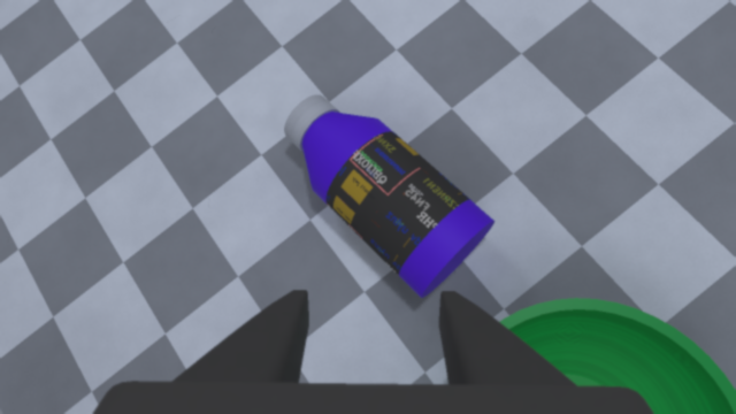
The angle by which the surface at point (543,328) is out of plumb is 34 degrees.
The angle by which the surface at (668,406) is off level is 44 degrees.
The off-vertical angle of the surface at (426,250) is 68 degrees.
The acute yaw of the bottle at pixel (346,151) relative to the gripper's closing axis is 45 degrees.
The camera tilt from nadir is 17 degrees.
